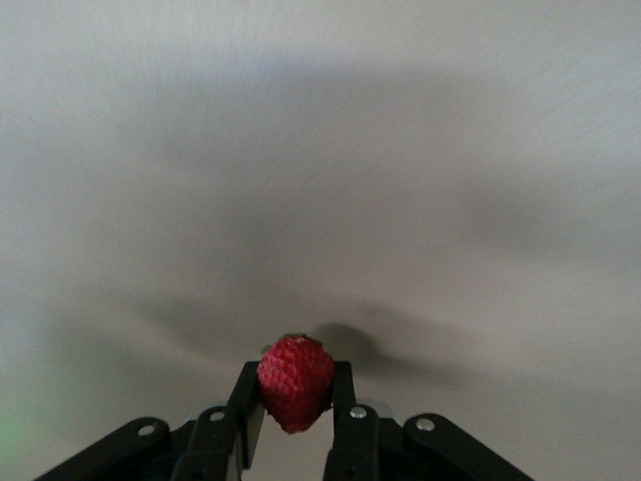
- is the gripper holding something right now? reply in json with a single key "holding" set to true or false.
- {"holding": true}
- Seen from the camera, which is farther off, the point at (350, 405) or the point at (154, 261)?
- the point at (154, 261)
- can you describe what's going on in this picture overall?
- a black two-fingered gripper is holding a red strawberry between its tips at the bottom of the view. behind it is a plain greyish surface with soft shadows and nothing else on it.
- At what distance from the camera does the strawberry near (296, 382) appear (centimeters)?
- roughly 13.8 centimetres
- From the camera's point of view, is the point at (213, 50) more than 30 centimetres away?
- no
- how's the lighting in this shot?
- it's fairly dim and soft, with blurry shadows across the pale background.
